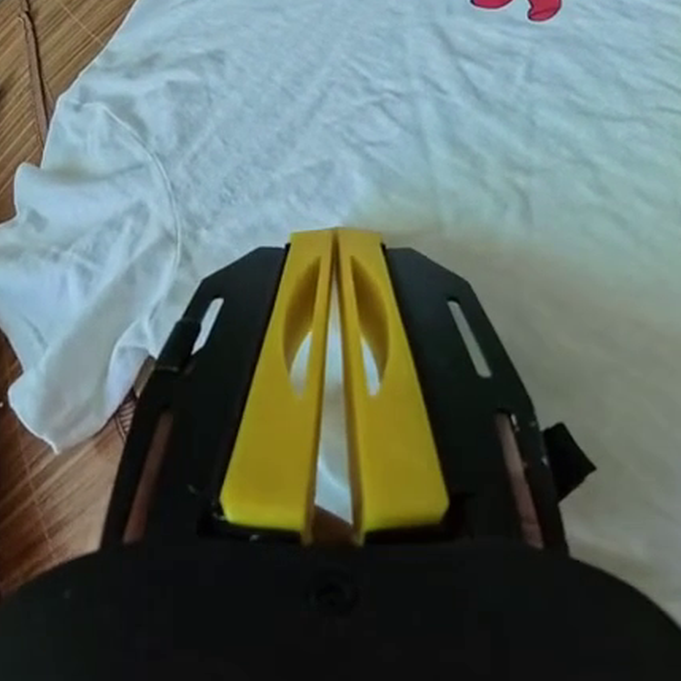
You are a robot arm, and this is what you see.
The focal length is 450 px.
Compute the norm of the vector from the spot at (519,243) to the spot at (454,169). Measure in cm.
4.9 centimetres
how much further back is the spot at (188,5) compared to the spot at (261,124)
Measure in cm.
7.2 centimetres
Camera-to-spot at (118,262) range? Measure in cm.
23.6 centimetres
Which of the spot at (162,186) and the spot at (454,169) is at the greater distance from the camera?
the spot at (162,186)
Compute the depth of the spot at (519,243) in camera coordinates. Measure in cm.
17.2 centimetres
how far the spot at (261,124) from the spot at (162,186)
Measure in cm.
7.1 centimetres
